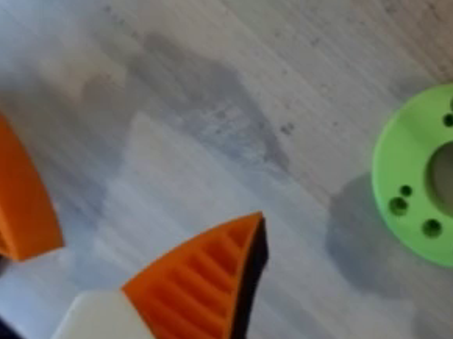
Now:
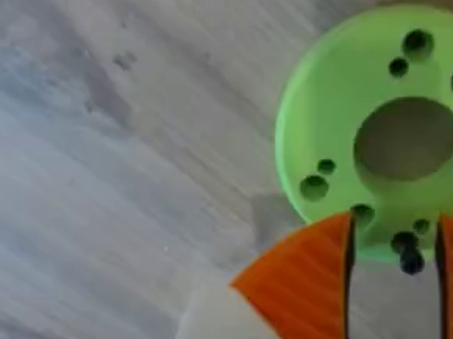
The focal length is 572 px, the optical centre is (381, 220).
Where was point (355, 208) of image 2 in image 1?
[428, 223]
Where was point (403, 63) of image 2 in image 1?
[452, 117]
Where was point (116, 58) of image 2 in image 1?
[282, 128]
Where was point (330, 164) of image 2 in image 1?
[408, 189]
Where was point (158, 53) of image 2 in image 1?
[306, 124]
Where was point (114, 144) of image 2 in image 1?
[277, 183]
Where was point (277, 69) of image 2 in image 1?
[377, 131]
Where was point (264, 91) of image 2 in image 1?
[369, 145]
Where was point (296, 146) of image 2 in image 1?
[384, 176]
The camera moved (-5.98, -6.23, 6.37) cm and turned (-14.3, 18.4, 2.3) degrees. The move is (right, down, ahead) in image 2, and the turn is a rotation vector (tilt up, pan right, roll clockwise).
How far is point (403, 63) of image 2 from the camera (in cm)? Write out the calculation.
In image 1: (452, 117)
Lens distortion: small
Corrected for the turn = (452, 117) rotated by (14.3, -18.4, -2.3) degrees = (256, -44)
Shift in x = 256 - 403 = -147 px
Pixels from centre = 256 - 381 = -125 px
Depth = (focal length * move right - pixels from centre * move ahead) / shift = (572 * (-5.98) - (-125) * 6.37) / (-147) = (-3420.56 - (-796.25)) / (-147) = -2624.31 / (-147) = 17.9 cm
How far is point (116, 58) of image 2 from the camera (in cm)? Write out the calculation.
In image 1: (282, 128)
Lens distortion: small
Corrected for the turn = (282, 128) rotated by (14.3, -18.4, -2.3) degrees = (47, -42)
Shift in y = -42 - 58 = -100 px
Pixels from centre = -42 - 220 = -262 px
Depth = (focal length * move down - pixels from centre * move ahead) / shift = (572 * (-6.23) - (-262) * 6.37) / (-100) = (-3563.56 - (-1668.94)) / (-100) = -1894.62 / (-100) = 18.9 cm
